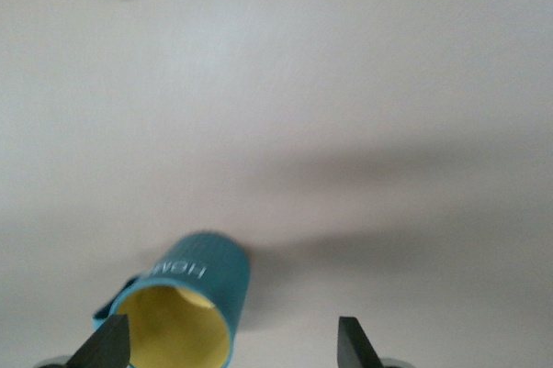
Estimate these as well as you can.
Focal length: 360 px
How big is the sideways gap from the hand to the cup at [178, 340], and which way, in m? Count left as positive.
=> 0.051
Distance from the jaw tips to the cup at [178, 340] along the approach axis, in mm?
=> 97
